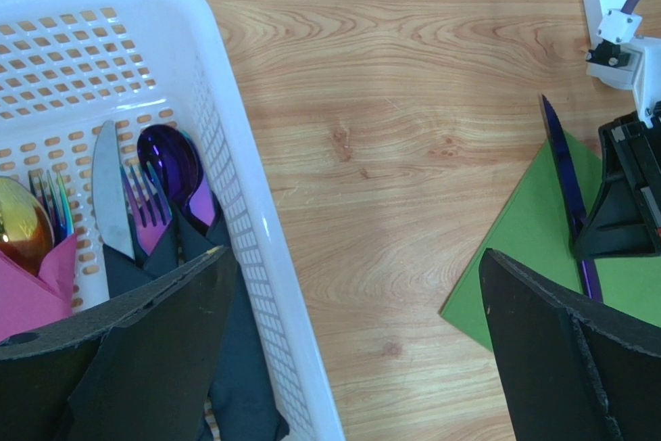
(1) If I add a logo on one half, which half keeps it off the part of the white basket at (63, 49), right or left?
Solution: right
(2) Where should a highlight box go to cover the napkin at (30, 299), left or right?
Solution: left
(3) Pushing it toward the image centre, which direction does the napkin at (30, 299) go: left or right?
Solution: right
